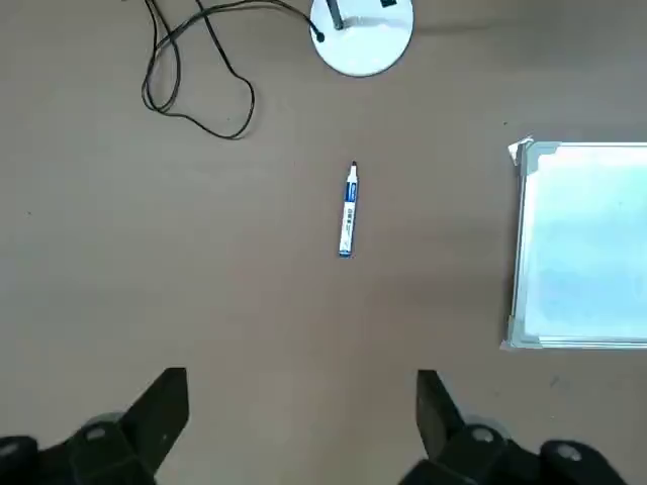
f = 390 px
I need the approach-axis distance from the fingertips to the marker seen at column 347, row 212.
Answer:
Approx. 41.6cm.
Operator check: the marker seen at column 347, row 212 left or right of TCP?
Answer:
Right, judging by the image.
